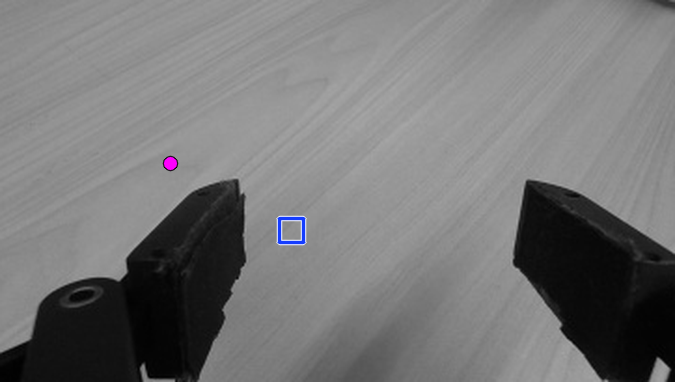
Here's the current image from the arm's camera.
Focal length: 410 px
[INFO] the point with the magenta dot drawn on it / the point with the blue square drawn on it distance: 2.6 inches
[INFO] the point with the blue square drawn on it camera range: 6.6 inches
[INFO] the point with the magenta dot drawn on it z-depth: 7.3 inches
